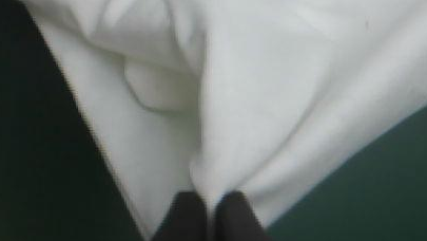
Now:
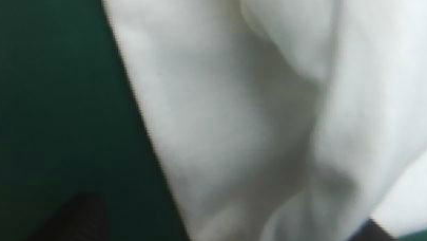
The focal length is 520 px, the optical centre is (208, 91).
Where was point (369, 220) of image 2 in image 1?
on the gripper
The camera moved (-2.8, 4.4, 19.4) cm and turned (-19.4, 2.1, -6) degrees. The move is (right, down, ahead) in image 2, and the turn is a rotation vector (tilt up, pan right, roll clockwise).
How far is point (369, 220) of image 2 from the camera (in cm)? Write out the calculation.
Match in image 1: it moves with the camera, so can't triangulate
Estimated depth ≈ 10.1 cm
